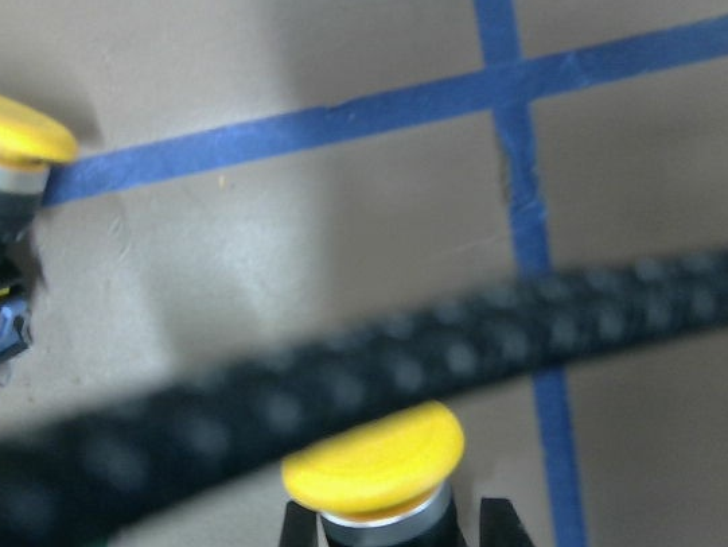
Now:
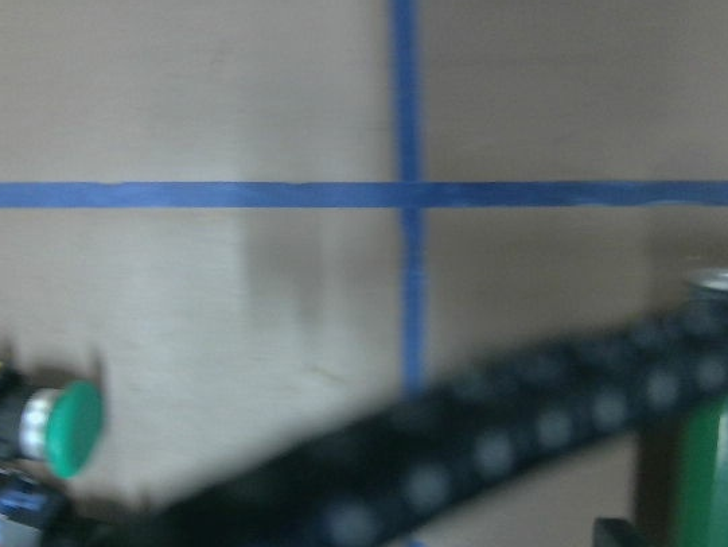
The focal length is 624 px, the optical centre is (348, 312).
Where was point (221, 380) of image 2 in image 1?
hidden
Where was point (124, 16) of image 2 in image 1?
out of view
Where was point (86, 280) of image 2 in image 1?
out of view
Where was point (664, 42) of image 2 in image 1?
out of view
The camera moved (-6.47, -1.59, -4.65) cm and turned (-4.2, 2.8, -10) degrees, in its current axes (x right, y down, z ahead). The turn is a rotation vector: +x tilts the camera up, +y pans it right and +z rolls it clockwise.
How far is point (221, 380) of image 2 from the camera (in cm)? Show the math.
In image 1: hidden, so can't triangulate
Estimated depth: about 25.0 cm
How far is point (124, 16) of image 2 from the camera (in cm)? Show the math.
In image 1: out of view, so can't triangulate
Estimated depth: about 21.7 cm
